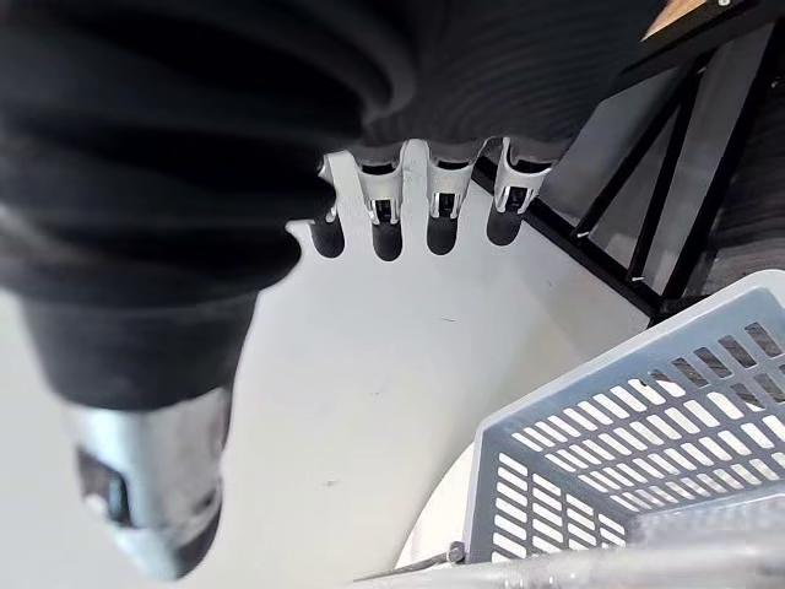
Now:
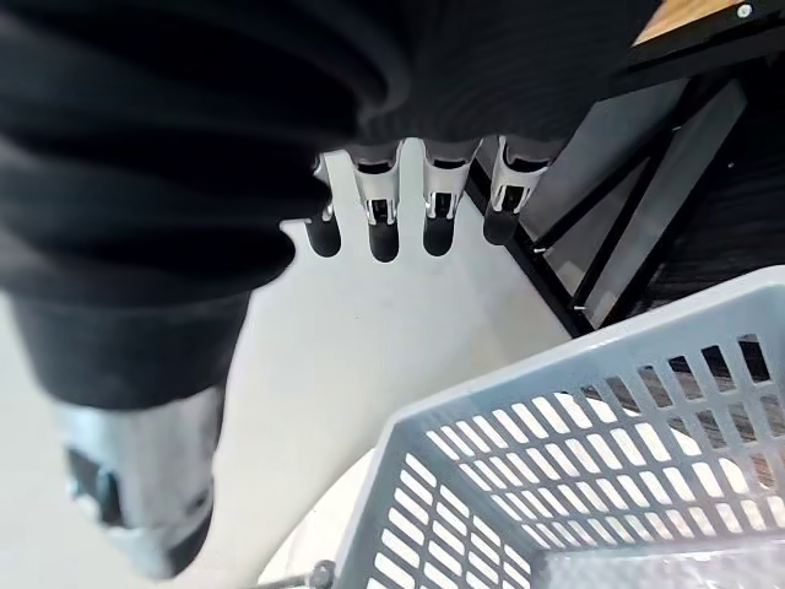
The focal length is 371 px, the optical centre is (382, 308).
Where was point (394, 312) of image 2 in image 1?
[454, 326]
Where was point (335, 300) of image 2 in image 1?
[399, 328]
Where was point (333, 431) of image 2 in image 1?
[423, 443]
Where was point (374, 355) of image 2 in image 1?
[445, 368]
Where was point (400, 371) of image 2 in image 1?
[472, 378]
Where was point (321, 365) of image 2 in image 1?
[400, 387]
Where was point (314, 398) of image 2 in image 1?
[401, 417]
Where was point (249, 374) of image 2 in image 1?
[342, 408]
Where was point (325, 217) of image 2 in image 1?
on the gripper
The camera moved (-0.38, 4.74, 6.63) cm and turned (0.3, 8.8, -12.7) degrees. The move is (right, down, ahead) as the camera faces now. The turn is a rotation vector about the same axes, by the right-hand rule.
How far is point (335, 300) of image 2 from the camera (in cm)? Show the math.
Same point in image 1: (399, 328)
Lens distortion: small
Without the rotation = (399, 328) rotated by (-0.3, -8.8, 12.7) degrees = (337, 327)
Shift in y = 327 − 300 = 27 px
Pixels from centre = 327 − 308 = 19 px
Depth = (focal length × move down − pixels from centre × move ahead) / shift = (371 × 4.74 − 19 × 6.63) / 27 = (1758.54 − 125.97) / 27 = 1632.57 / 27 = 60.5 cm
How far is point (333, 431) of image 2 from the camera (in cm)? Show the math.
Same point in image 1: (423, 443)
Lens distortion: small
Without the rotation = (423, 443) rotated by (-0.3, -8.8, 12.7) degrees = (335, 445)
Shift in y = 445 − 431 = 14 px
Pixels from centre = 445 − 308 = 137 px
Depth = (focal length × move down − pixels from centre × move ahead) / shift = (371 × 4.74 − 137 × 6.63) / 14 = (1758.54 − 908.31) / 14 = 850.23 / 14 = 60.7 cm
